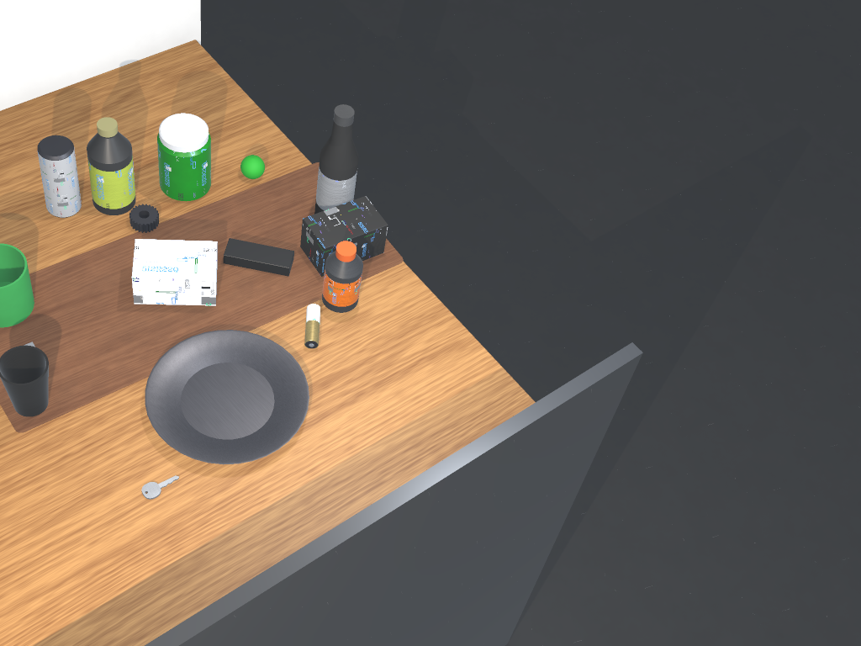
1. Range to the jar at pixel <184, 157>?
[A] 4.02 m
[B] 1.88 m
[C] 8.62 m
[B]
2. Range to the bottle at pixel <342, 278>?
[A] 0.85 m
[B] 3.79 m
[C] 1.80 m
[C]
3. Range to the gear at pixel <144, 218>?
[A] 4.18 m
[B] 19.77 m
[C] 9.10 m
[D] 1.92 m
[D]
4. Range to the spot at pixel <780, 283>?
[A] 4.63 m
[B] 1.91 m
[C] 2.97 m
[C]
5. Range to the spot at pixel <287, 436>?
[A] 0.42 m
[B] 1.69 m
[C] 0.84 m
[B]
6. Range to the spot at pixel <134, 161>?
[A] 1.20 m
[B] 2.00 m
[B]
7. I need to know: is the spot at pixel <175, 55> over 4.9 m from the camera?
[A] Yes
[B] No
[B]
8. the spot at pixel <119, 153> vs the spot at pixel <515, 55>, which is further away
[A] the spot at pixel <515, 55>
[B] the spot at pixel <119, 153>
[A]
